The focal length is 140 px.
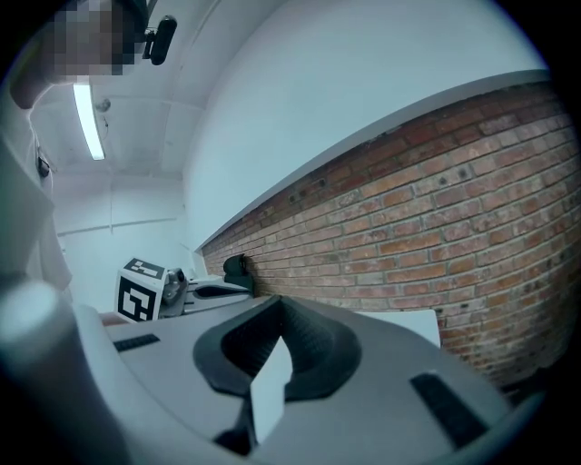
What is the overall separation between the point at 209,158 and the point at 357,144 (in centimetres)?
128.6

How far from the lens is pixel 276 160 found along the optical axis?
22.49 inches

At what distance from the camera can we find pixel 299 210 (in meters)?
0.700

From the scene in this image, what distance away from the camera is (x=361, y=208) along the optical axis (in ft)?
1.629

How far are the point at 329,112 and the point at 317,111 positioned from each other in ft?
0.171

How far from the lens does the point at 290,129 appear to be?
49.7 centimetres

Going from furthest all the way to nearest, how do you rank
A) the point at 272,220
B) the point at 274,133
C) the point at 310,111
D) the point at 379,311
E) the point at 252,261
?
the point at 252,261 → the point at 272,220 → the point at 274,133 → the point at 379,311 → the point at 310,111

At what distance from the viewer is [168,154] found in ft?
5.380

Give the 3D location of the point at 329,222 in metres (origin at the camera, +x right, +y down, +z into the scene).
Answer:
(0.186, -0.043, 0.596)

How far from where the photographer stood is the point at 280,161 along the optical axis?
0.558 meters

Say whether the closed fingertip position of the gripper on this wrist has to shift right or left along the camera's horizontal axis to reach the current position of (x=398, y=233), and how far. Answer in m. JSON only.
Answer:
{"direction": "right", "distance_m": 0.404}

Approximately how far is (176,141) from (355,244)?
8.454 feet

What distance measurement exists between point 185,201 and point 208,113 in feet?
4.932

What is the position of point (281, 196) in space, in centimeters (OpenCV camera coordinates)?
(-3.6, -19.8, 76.3)

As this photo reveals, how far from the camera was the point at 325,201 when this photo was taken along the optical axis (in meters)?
0.597

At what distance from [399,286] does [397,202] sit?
31.4 cm

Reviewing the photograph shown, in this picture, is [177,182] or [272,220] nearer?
[272,220]

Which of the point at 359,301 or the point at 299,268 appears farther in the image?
the point at 299,268

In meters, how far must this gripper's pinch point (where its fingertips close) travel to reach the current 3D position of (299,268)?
0.660

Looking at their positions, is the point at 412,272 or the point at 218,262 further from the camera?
the point at 218,262

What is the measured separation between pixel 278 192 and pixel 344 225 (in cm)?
37.8

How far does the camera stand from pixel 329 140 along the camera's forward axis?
405 mm

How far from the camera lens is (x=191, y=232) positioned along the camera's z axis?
6.376 feet

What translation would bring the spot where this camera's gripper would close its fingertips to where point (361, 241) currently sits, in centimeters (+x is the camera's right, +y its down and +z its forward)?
(30.1, -1.5, 40.5)

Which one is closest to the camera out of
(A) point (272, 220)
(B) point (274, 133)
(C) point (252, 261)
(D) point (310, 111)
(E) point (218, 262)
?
(D) point (310, 111)

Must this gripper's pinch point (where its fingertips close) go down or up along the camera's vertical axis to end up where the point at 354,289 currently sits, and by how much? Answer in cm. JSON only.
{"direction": "down", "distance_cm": 20.2}

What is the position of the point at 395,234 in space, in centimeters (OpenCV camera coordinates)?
(38.7, 1.1, 42.4)
